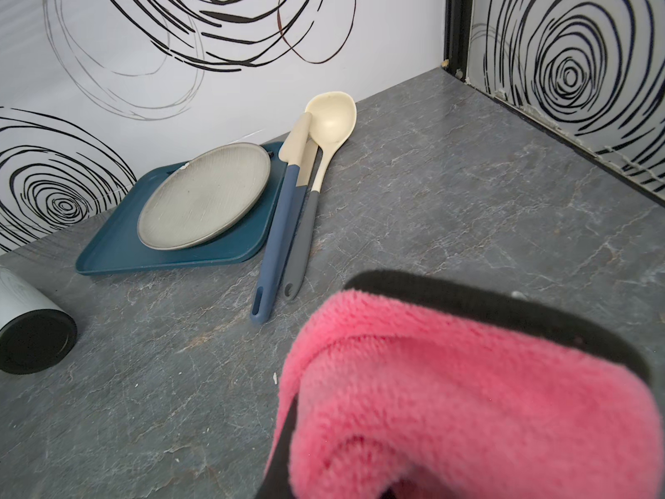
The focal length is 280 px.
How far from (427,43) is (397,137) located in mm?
221

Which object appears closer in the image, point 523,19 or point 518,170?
point 518,170

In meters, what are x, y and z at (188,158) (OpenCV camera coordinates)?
(-0.271, -0.159, 0.513)

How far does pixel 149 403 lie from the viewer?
0.805 feet

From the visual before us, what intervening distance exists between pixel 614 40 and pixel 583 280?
9.39 inches

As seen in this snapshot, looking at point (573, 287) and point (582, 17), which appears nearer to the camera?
point (573, 287)

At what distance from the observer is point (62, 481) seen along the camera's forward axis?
224 millimetres

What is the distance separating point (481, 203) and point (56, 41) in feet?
1.928

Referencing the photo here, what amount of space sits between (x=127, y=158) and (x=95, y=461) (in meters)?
0.450

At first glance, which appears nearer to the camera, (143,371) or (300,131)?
(143,371)

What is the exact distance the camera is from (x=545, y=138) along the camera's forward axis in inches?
12.12

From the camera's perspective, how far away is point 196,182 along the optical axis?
0.431m

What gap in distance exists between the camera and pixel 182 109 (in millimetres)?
462

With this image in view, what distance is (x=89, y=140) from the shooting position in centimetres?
46.2

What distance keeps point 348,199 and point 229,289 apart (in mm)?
166

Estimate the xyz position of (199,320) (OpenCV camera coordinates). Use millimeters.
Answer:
(-139, 69, 286)

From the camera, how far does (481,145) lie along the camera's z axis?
1.082 ft

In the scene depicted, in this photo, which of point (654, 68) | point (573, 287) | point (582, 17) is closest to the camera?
point (573, 287)

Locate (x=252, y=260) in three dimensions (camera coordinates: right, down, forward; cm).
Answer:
(-9.2, 1.2, 31.6)

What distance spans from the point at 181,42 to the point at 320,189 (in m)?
0.308

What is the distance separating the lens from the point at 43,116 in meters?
0.426

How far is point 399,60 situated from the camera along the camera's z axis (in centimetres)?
48.6

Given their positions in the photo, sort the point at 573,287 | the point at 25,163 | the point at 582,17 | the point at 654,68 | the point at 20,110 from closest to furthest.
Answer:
the point at 573,287 → the point at 654,68 → the point at 582,17 → the point at 20,110 → the point at 25,163
